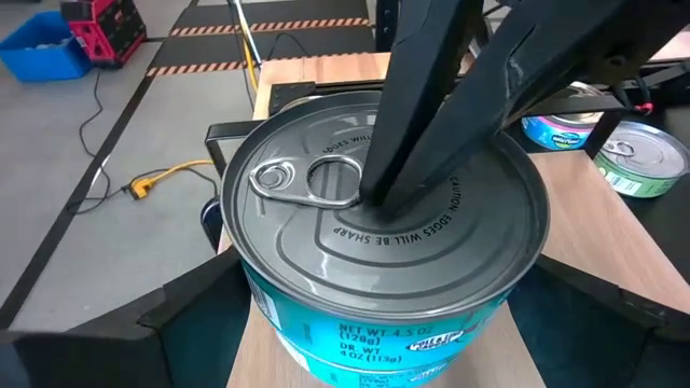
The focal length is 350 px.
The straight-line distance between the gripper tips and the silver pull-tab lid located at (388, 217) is 3.1 cm.
